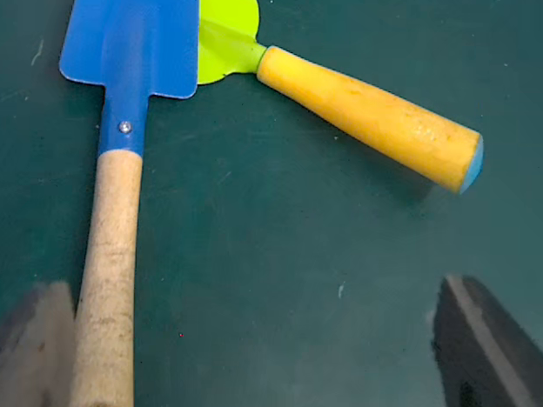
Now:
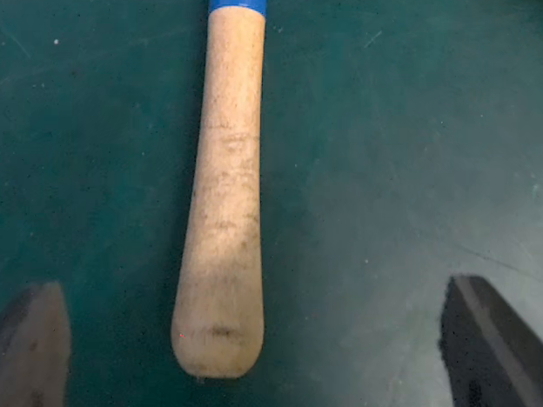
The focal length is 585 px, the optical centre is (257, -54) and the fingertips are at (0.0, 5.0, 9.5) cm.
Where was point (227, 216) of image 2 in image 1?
[109, 314]
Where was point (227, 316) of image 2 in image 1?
[106, 394]
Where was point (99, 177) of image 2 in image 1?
out of view
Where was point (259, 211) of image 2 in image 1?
[133, 312]
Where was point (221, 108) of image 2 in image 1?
[106, 229]
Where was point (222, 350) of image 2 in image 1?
out of view
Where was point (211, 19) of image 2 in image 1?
[100, 160]
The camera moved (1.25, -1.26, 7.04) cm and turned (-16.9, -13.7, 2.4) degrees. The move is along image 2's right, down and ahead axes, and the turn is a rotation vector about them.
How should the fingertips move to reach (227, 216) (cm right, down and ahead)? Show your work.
Same point in image 1: (109, 314)
Lens distortion: small, but non-square pixels can throw off triangulation
Depth by eye: about 14.6 cm
Right of the camera: about -0.7 cm
Down from the camera: about 6.3 cm
Offset = (right, down, depth) - fingertips = (-0.7, 6.3, 14.6) - (0.0, 5.0, 9.5) = (-0.7, 1.3, 5.1) cm
Would the fingertips close on that exact spot? no
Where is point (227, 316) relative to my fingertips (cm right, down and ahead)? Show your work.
Same point in image 1: (106, 394)
Lens distortion: small
Corrected for the turn = (106, 394) rotated by (16.9, 13.7, -2.4) degrees = (274, 160)
Parallax in y = 160 - 316 = -156 px
Pixels from centre = 160 - (-54) = 214 px
Depth = (focal length * move down - pixels from centre * move ahead) / parallax = (585 * (-1.26) - 214 * 7.04) / (-156) = (-737.1 - 1506.56) / (-156) = -2243.66 / (-156) = 14.4 cm
Right of the camera: about -0.7 cm
Down from the camera: about 8.5 cm
Offset = (right, down, depth) - fingertips = (-0.7, 8.5, 14.4) - (0.0, 5.0, 9.5) = (-0.7, 3.5, 4.9) cm
Would the fingertips close on that exact spot? no
